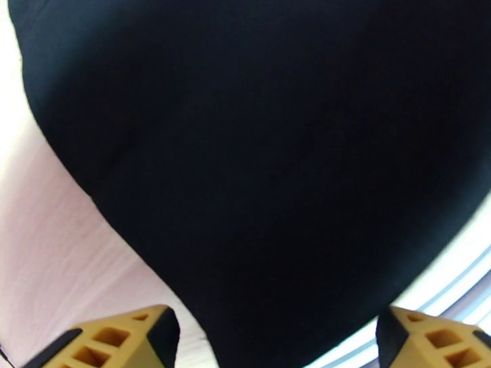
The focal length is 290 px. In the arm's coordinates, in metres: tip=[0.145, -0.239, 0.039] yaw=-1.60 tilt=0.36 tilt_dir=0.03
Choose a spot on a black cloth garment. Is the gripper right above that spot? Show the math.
Black cloth garment: pixel (288, 136)
Where the gripper would land: (280, 283)
Gap right in the image ≈ 0.003 m
Gap up in the image ≈ 0.064 m
Image right, in the arm's axes = (cos(yaw), sin(yaw)) = (cos(-1.60), sin(-1.60)) = (-0.029, -1.000)
Image up, in the arm's axes = (-sin(yaw), cos(yaw)) = (1.000, -0.029)
Move = gap right × image right + gap up × image up = 0.003 × (-0.029, -1.000) + 0.064 × (1.000, -0.029) = (0.064, -0.005) m
Target = tip + move = (0.145, -0.239) + (0.064, -0.005) = (0.209, -0.244) m
Length of the move = √(0.064² + (-0.005)²) = 0.064 m
Lined up (within 0.02 m)? 0.064 ≥ 0.02, so no
